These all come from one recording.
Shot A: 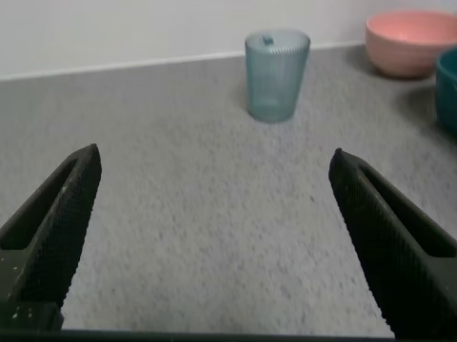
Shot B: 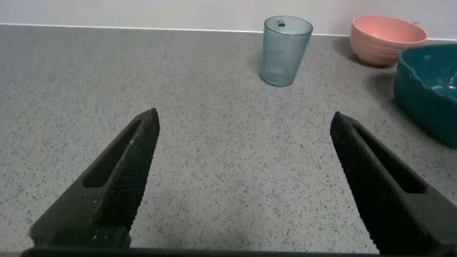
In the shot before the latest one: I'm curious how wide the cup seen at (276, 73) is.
roughly 7.4 centimeters
